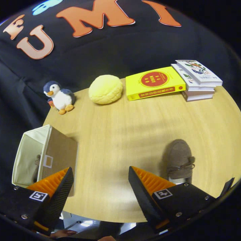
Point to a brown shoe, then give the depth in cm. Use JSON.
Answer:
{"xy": [178, 160], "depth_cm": 24.1}

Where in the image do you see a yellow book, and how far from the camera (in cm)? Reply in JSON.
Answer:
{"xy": [154, 83], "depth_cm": 45.1}

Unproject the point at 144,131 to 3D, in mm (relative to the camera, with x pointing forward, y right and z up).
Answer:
(389, 86, -46)

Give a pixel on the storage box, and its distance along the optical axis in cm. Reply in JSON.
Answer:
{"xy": [44, 155], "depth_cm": 23.0}

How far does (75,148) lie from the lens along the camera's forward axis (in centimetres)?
39.6

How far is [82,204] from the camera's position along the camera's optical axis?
264 mm

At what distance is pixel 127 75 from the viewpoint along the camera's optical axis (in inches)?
26.01

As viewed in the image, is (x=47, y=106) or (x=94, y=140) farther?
(x=47, y=106)

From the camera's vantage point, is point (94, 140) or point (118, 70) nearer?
point (94, 140)

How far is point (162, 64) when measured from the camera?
21.92 inches

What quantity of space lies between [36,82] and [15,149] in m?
0.709

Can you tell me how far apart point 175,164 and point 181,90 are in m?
0.342

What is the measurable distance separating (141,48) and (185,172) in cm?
65.8

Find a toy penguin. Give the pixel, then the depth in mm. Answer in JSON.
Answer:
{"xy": [58, 97], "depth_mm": 530}

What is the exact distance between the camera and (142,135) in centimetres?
38.3

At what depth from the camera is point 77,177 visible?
34.1 cm

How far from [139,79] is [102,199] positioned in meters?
0.598

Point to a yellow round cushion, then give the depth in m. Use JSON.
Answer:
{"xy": [105, 88], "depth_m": 0.446}

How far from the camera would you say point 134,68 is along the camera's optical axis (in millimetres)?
613

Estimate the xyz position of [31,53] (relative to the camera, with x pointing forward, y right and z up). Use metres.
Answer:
(0.447, -0.606, 0.587)

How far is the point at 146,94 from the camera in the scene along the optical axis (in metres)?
0.452

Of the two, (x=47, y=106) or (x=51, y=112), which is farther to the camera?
(x=47, y=106)
